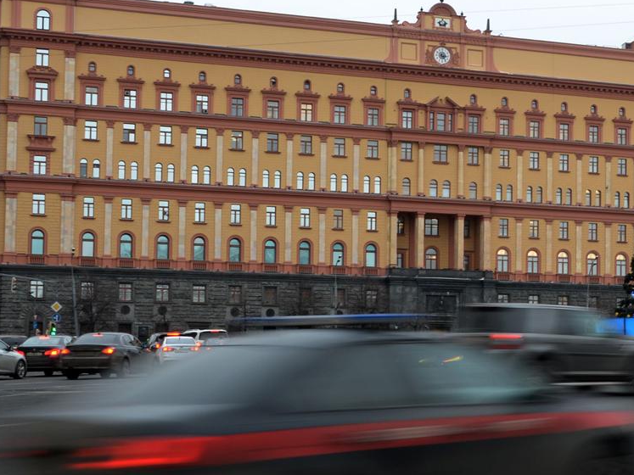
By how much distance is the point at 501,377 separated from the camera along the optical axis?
29.4 ft

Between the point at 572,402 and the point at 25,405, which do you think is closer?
the point at 572,402

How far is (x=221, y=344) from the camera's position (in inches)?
333

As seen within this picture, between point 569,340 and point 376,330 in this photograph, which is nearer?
point 376,330

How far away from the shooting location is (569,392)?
31.7 feet

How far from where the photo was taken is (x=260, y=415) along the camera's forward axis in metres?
7.49

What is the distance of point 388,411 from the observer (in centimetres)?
804

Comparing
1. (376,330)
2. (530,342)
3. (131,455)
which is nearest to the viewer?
(131,455)

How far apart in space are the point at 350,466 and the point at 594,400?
2743 millimetres

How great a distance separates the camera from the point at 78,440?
734 cm

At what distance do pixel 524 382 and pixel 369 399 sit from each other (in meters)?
1.48

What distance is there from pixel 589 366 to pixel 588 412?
45.8 feet

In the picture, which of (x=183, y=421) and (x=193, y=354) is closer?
(x=183, y=421)

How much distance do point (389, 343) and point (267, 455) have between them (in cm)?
140

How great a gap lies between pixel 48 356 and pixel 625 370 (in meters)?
29.3

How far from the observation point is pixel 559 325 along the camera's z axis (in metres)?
22.7

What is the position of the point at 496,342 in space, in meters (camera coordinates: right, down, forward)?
(2.69, 1.58, 20.95)

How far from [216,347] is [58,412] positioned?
122 centimetres

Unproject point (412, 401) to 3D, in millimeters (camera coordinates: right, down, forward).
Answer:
(561, 968, 8241)

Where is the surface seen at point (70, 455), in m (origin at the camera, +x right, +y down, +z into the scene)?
(-1.27, 1.13, 7.34)

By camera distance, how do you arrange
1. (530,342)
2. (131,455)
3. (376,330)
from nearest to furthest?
(131,455) < (376,330) < (530,342)

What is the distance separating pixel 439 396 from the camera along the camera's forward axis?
8420mm

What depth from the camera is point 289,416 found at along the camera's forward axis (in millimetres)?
7578
